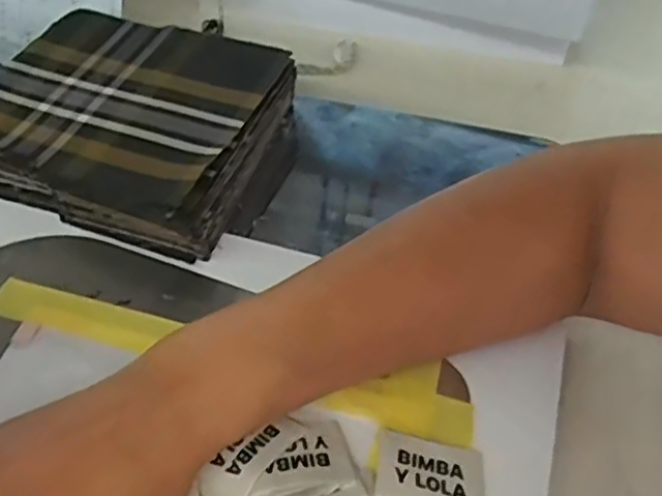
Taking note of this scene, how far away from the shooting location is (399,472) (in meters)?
0.307

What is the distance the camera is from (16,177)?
0.404m

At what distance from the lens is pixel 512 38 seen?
53.0 cm

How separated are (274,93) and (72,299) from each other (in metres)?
0.175

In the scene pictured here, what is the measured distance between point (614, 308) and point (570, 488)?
8.9cm

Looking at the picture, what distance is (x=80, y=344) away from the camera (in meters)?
0.358

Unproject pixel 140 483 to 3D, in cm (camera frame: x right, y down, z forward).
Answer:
(-7.5, 9.2, 26.5)

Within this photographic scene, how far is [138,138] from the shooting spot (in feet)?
1.307

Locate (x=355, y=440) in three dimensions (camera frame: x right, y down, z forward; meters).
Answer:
(0.011, 0.091, 0.324)

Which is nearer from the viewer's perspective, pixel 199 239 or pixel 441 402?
pixel 441 402

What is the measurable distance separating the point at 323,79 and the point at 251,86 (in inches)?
4.70

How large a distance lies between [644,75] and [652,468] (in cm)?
31.1

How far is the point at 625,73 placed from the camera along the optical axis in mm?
531

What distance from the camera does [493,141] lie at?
0.462 m

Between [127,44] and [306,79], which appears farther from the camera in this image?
[306,79]

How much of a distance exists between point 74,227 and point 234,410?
19.1cm

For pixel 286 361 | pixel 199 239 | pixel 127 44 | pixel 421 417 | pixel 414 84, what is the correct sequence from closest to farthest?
pixel 286 361 → pixel 421 417 → pixel 199 239 → pixel 127 44 → pixel 414 84

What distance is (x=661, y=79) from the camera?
0.515 m

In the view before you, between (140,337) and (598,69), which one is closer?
(140,337)

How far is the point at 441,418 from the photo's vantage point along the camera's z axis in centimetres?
33.4

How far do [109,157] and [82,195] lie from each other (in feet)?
0.085

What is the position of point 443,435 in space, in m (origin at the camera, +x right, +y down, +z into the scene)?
(0.054, 0.090, 0.329)

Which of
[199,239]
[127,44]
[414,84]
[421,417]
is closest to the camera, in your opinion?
[421,417]
